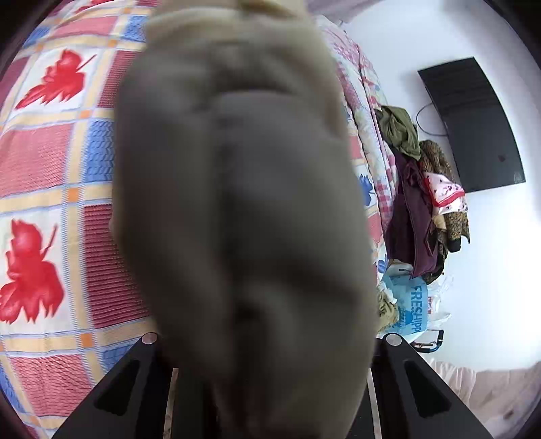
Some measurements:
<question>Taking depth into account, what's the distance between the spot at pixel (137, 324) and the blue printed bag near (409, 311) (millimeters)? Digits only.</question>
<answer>1090</answer>
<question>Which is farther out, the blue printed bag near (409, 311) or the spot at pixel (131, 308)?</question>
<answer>blue printed bag near (409, 311)</answer>
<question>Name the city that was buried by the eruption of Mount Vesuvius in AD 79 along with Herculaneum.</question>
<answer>Pompeii was buried along with Herculaneum in AD 79.</answer>
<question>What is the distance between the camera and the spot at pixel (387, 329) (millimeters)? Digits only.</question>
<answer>872</answer>
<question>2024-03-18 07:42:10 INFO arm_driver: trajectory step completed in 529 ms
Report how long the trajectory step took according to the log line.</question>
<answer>The trajectory step took 529 ms.</answer>
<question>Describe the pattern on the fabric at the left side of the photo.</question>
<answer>Patchwork checks with red maple leaves</answer>
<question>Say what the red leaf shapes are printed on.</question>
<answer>The red leaf shapes are printed on the checked, patchwork-style fabric on the left.</answer>
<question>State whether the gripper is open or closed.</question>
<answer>Open</answer>
